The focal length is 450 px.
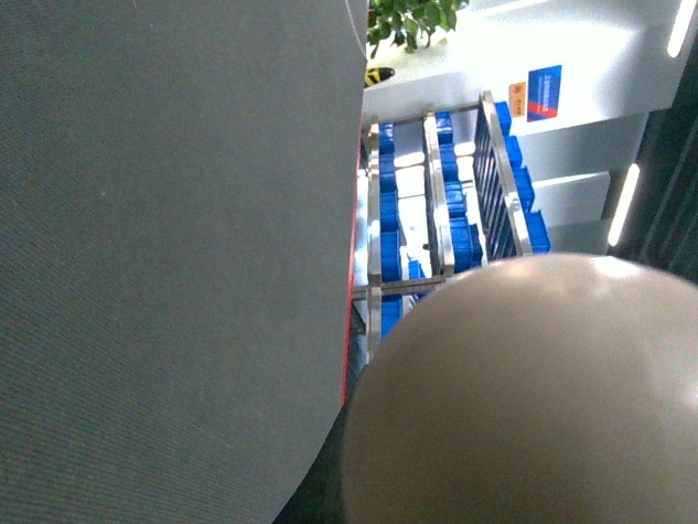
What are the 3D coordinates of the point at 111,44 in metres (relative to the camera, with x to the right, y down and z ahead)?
(-0.149, -0.137, 0.284)

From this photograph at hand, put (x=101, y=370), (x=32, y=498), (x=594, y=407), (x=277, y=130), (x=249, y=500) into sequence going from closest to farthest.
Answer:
(x=594, y=407) → (x=32, y=498) → (x=101, y=370) → (x=249, y=500) → (x=277, y=130)

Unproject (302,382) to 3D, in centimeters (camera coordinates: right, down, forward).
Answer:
(-5.8, 15.1, 55.4)

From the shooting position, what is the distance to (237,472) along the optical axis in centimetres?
37.2

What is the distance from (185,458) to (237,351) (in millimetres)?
108

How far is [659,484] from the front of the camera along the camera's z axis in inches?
2.32

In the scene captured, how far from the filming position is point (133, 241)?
282mm

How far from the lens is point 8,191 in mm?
207

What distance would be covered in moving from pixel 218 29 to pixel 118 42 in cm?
16.7

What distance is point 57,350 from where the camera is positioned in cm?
22.1

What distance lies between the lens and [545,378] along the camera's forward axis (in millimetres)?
68

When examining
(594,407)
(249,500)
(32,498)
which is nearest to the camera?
(594,407)

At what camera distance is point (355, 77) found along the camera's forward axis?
1113 millimetres

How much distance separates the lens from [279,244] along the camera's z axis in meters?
0.528

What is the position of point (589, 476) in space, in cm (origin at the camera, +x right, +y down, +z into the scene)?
(3.5, 3.1, 6.2)

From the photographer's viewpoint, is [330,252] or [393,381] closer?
[393,381]

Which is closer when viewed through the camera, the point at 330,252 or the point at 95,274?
the point at 95,274

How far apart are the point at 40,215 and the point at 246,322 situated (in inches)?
8.77

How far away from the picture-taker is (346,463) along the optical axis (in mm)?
83

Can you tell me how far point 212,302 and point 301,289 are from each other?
0.229 m

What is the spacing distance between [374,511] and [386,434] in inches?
0.50

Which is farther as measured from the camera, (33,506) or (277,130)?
(277,130)

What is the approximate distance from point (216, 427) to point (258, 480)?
0.096 metres
